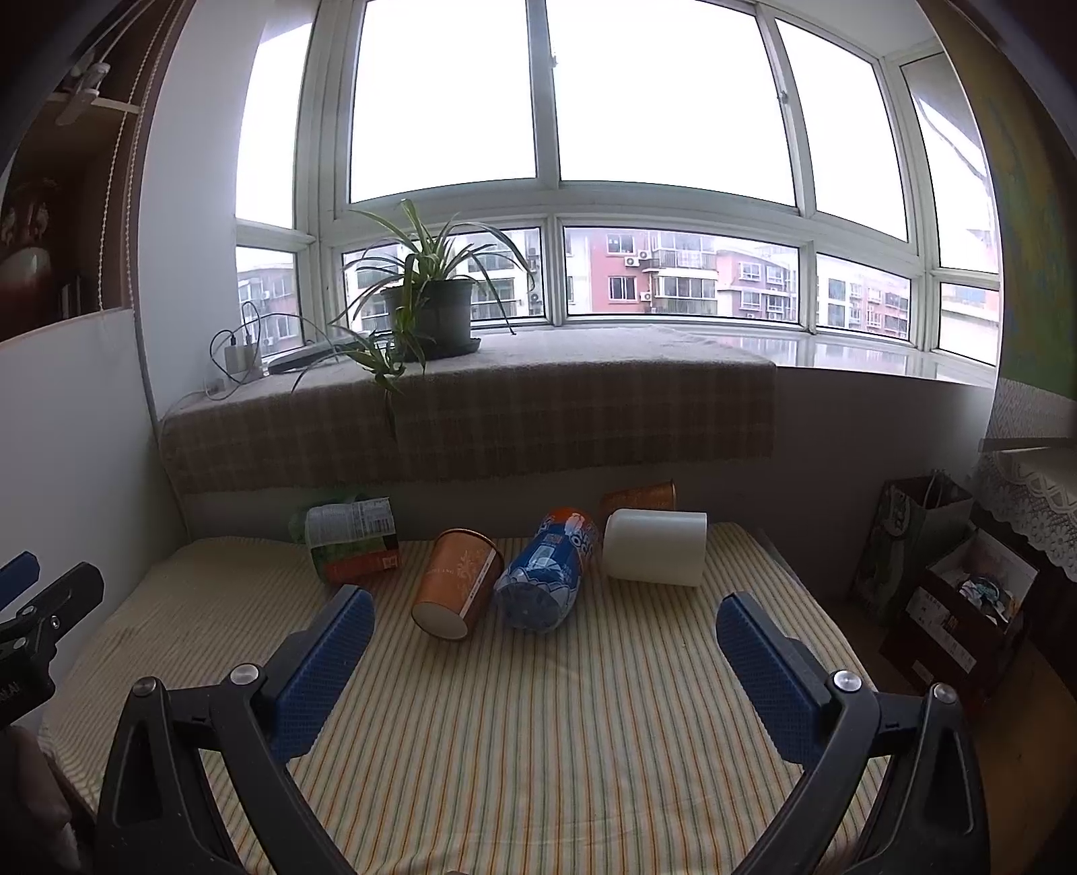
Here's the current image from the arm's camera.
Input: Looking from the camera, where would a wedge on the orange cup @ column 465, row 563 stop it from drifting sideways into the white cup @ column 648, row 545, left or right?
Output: right
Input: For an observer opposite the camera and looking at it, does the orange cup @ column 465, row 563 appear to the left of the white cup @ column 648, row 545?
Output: no
